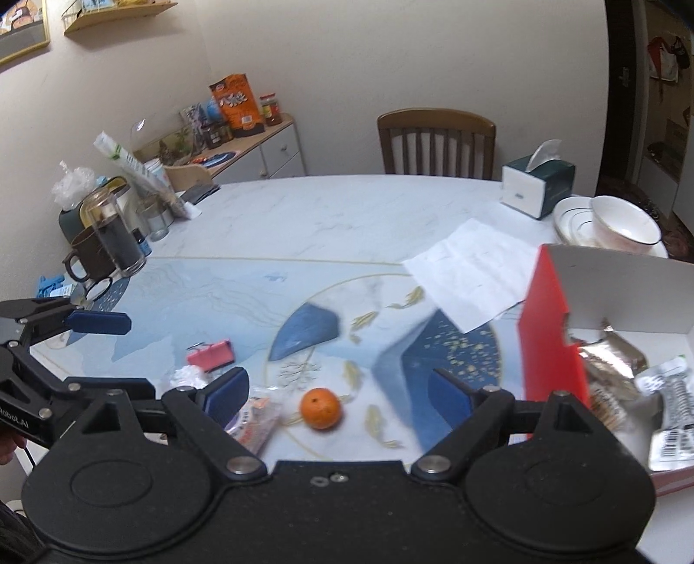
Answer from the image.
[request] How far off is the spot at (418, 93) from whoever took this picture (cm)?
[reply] 100.9 centimeters
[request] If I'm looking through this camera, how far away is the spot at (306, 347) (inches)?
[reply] 13.7 inches
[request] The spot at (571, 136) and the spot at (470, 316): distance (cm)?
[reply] 112.7 centimeters
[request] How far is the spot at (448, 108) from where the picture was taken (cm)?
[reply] 101.1 centimeters
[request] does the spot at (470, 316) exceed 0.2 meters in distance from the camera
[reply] Yep
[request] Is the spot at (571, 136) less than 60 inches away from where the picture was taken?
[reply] Yep
